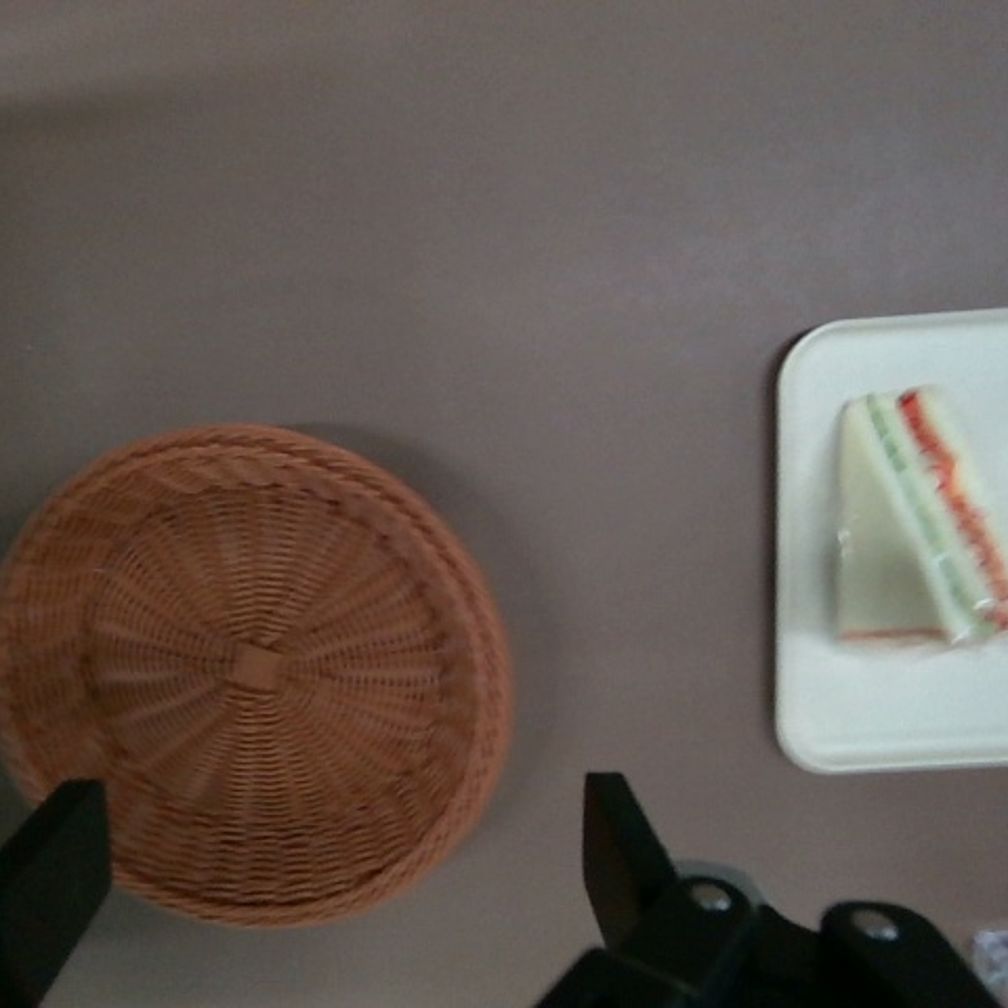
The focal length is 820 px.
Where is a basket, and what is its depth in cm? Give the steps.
Location: (240, 631)
Edges: (63, 489), (436, 861)
Size in the image = √((436 − 63)² + (861 − 489)²) = 527 px
True size ≈ 28.9 cm
Distance from the camera = focal length × true size / size in the image = 820 × 28.9 / 527 = 45.0 cm
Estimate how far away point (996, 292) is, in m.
0.439
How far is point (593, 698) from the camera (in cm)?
49.5
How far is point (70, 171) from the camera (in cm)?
45.0
